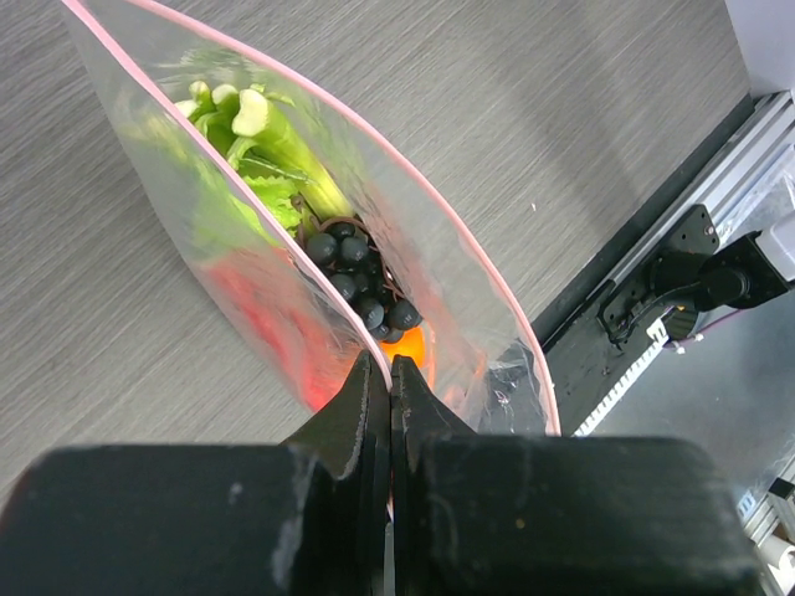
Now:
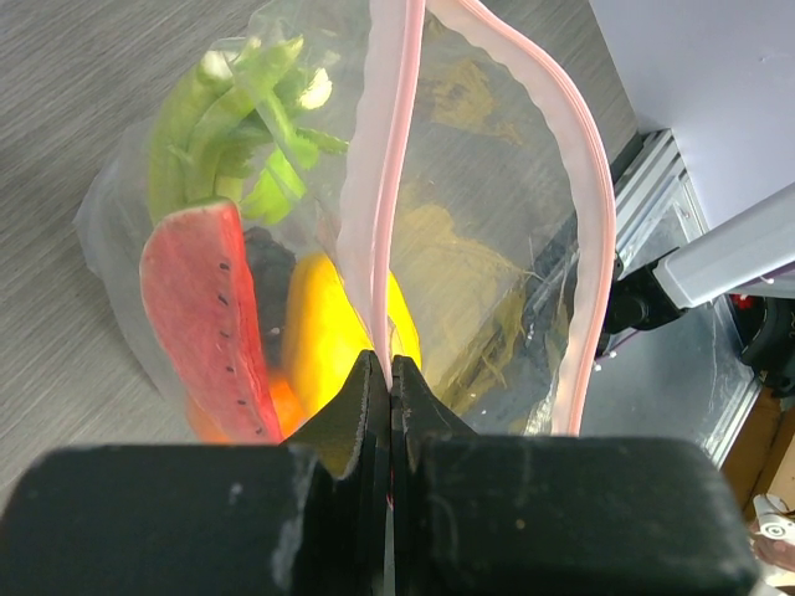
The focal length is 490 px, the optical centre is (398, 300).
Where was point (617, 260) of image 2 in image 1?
[713, 235]
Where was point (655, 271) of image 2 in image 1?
[758, 239]
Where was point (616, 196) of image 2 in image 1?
[717, 165]
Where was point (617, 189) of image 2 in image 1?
[719, 157]
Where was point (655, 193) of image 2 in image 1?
[763, 163]
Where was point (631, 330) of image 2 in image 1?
[726, 310]
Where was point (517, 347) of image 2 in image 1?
[594, 319]
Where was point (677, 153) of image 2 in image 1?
[794, 119]
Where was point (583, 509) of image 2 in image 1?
on the gripper
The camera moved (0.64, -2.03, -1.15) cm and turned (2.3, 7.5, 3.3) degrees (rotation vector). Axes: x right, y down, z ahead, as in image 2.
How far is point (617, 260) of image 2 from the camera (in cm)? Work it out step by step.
Same point in image 1: (713, 235)
Lens distortion: small
Corrected for the turn = (713, 235) rotated by (-2.3, -7.5, -3.3) degrees = (624, 244)
Shift in y = 244 − 260 = -16 px
Pixels from centre = 244 − 300 = -56 px
Depth = (focal length × move down − pixels from centre × move ahead) / shift = (490 × (-2.03) − (-56) × (-1.15)) / (-16) = (-994.7 − 64.4) / (-16) = -1059.1 / (-16) = 66.2 cm
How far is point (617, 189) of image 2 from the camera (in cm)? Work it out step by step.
Same point in image 1: (719, 157)
Lens distortion: small
Corrected for the turn = (719, 157) rotated by (-2.3, -7.5, -3.3) degrees = (624, 172)
Shift in y = 172 − 189 = -17 px
Pixels from centre = 172 − 300 = -128 px
Depth = (focal length × move down − pixels from centre × move ahead) / shift = (490 × (-2.03) − (-128) × (-1.15)) / (-17) = (-994.7 − 147.2) / (-17) = -1141.9 / (-17) = 67.2 cm
